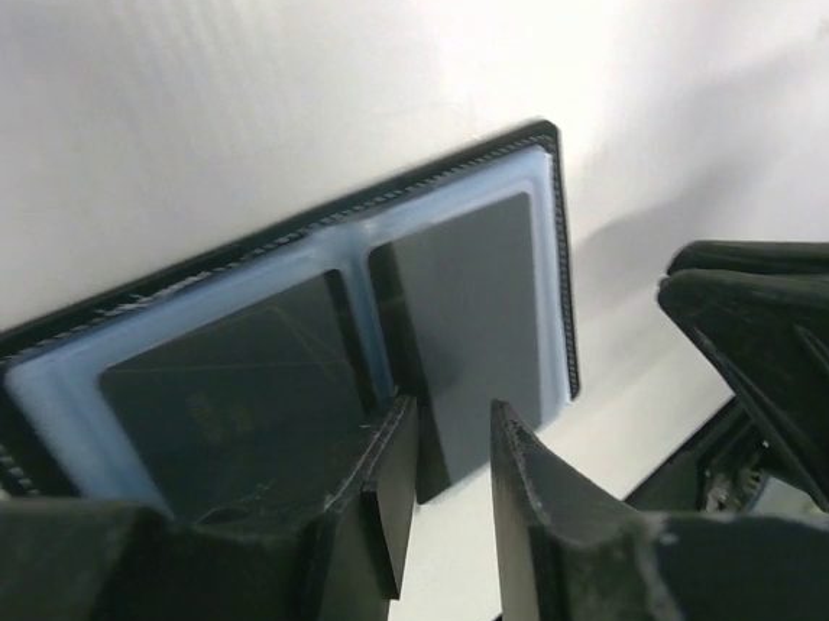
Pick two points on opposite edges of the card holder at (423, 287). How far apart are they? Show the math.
Actual size: about 14.9 cm
Edge pixels: (34, 485), (567, 278)
Size in the image = sqrt((567 - 34)^2 + (485 - 278)^2) = 572 px
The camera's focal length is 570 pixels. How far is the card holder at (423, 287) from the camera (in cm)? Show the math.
Depth = focal length * actual size / size in the image = 570 * 14.9 / 572 = 14.8 cm
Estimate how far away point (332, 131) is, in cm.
12.6
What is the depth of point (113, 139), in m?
0.10
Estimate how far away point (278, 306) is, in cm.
12.5
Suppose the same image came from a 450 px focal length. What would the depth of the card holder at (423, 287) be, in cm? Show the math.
Depth = focal length * actual size / size in the image = 450 * 14.9 / 572 = 11.7 cm
